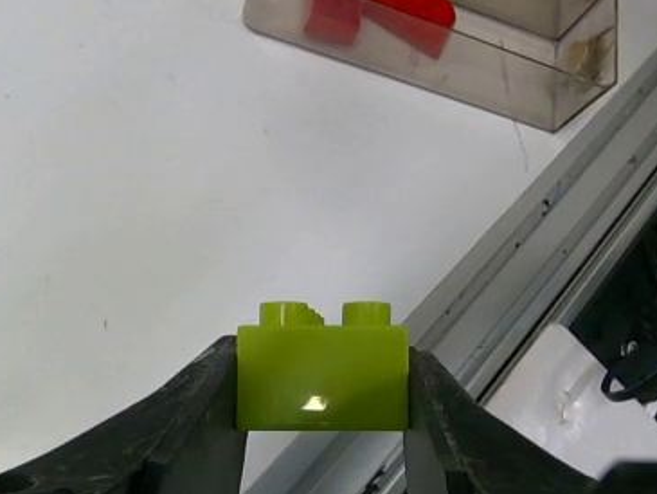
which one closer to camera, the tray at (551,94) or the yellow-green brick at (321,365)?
the yellow-green brick
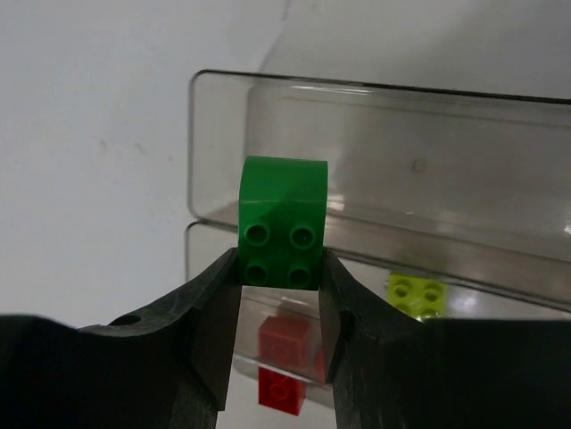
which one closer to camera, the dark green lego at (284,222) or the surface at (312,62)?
the dark green lego at (284,222)
